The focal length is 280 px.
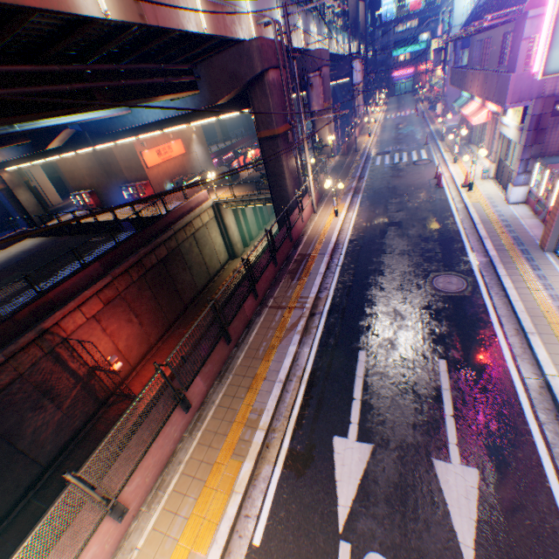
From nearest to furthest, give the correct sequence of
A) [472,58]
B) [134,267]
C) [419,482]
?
[419,482] → [134,267] → [472,58]

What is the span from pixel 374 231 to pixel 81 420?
61.5 ft

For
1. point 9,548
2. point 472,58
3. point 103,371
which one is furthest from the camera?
point 472,58

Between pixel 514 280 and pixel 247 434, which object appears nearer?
pixel 247 434

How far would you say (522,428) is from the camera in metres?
6.00

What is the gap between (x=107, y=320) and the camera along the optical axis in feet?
54.0

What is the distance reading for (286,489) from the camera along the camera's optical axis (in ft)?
19.6

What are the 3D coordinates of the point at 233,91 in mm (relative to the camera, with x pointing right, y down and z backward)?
(-2553, -10480, -15562)

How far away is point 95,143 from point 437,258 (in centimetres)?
2591

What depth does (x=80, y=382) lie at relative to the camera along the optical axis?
1509 centimetres

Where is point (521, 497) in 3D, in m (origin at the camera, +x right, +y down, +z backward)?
(4.43, 3.98, -5.11)

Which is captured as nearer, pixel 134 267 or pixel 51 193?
pixel 134 267

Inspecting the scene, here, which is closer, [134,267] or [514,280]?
[514,280]

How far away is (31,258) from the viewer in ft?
73.7

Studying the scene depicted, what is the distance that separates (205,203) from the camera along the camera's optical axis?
80.6 ft

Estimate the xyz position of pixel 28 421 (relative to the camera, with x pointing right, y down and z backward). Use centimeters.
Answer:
(-1165, 659, -1297)

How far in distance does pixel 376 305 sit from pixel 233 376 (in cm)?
553

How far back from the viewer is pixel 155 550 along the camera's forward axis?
5430mm

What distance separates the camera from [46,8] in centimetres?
618

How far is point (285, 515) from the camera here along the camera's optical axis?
5.62 m

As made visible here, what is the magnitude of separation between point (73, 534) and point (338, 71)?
63.6 meters

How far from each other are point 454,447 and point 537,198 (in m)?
11.9

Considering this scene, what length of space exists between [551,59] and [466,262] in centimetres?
632
